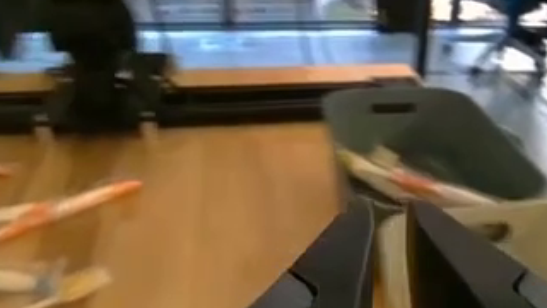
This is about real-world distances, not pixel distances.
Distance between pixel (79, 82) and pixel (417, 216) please 22.6 inches
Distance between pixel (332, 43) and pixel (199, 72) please 111.3 inches
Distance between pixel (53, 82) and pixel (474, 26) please 129.4 inches
